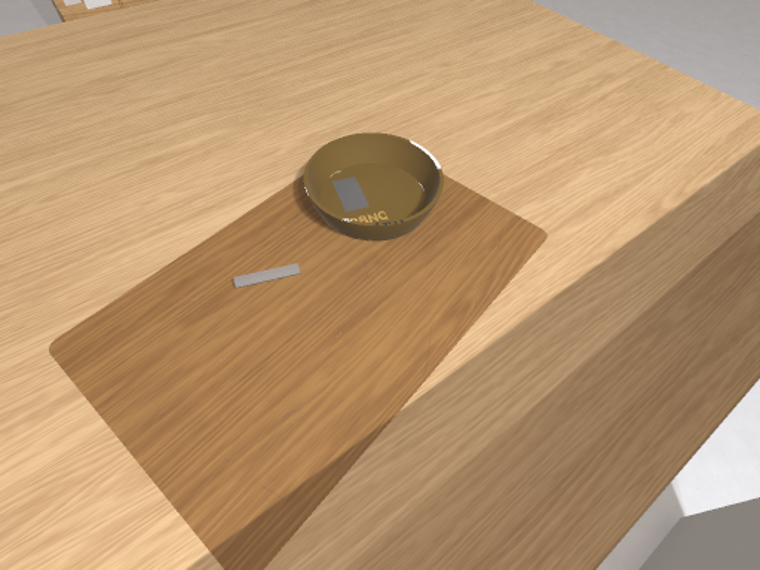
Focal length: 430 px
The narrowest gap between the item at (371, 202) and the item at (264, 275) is 44 mm.
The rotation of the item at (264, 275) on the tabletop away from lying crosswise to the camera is 18 deg.
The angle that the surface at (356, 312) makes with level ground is 0 deg.
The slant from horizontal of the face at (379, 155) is 68 deg.
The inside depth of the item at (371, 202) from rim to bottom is 26 mm.
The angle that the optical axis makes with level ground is 54 deg.
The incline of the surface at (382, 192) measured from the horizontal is 0 deg.
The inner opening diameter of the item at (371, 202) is 113 mm.
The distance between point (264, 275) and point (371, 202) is 119 mm.
